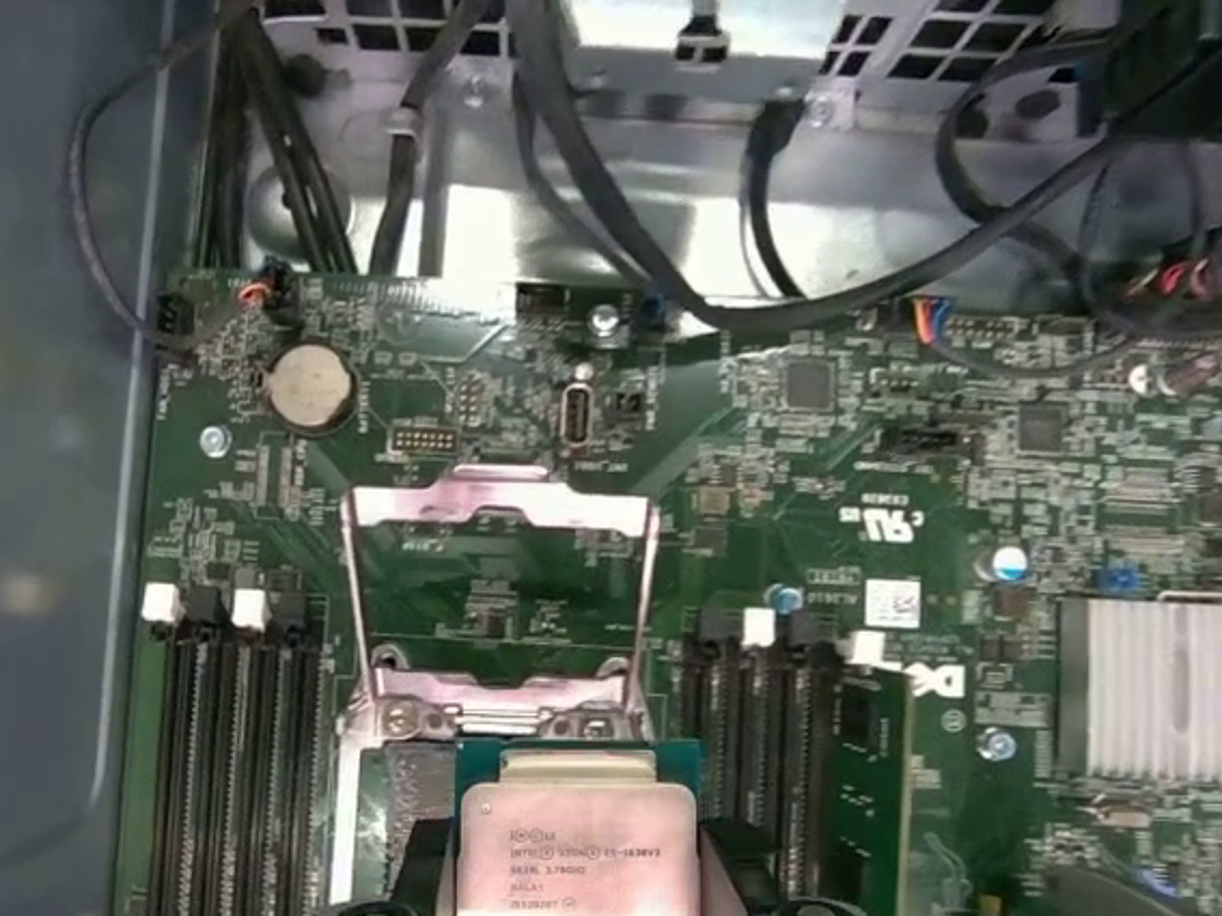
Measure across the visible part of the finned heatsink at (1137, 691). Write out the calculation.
True span ≈ 4.1 cm
Opposite edges: (1137, 600), (1137, 776)
Apparent span = 776 - 600 = 176 px
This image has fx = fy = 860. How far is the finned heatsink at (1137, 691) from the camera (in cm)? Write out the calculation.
Depth = focal length * true span / apparent span = 860 * 4.1 / 176 = 20.0 cm
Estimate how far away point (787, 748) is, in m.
0.20
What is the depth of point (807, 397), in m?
0.21
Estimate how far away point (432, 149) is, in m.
0.23
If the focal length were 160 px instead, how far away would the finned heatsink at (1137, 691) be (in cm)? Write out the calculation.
Depth = focal length * true span / apparent span = 160 * 4.1 / 176 = 3.7 cm
